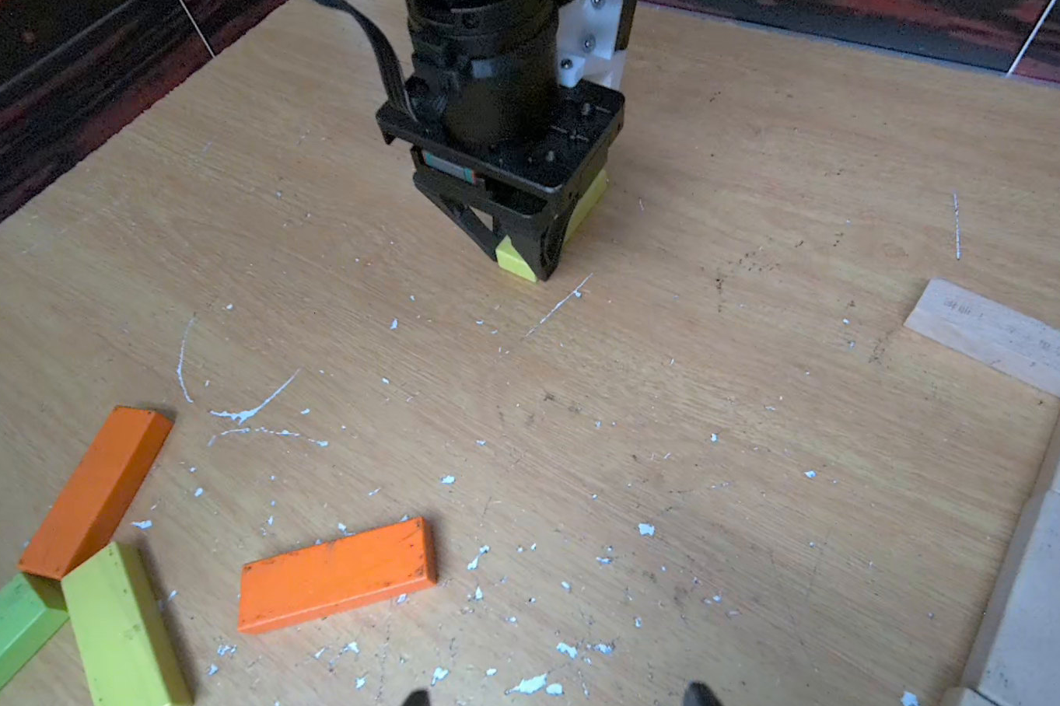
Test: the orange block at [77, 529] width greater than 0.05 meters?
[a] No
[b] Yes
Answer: [a] No
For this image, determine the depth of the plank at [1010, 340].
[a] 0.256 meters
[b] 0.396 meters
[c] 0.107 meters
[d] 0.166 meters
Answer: [a] 0.256 meters
